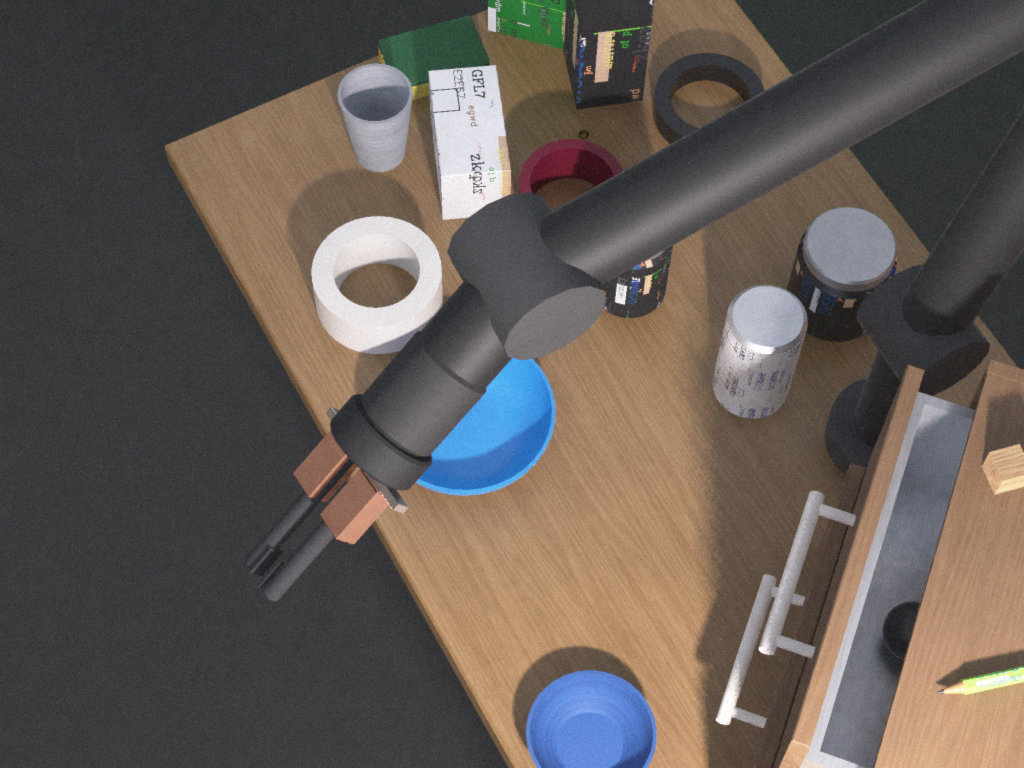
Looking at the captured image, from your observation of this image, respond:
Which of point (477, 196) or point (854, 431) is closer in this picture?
point (854, 431)

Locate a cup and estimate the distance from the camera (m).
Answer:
(376, 104), 1.736 m

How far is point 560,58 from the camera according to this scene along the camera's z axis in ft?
5.95

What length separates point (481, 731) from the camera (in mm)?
2438

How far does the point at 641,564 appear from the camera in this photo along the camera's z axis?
156.1cm

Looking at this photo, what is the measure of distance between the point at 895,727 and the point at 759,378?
1.518ft

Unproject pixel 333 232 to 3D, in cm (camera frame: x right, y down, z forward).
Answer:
(-15.8, -13.4, 165.8)

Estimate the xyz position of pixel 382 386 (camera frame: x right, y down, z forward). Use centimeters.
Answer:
(-8.1, 0.2, 117.8)

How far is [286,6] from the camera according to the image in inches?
118.45

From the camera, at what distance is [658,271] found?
1.61 m

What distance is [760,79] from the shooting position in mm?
1804

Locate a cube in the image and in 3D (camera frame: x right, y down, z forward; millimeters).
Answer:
(1005, 469), at (319, 55, 1213)

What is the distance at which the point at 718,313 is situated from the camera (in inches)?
66.08

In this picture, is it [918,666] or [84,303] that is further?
[84,303]

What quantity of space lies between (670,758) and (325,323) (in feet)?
1.59

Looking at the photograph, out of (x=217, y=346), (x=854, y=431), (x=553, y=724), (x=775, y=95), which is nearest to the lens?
(x=775, y=95)

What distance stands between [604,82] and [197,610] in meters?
1.08

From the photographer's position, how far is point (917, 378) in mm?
1282

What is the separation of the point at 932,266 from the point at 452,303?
40.9 centimetres
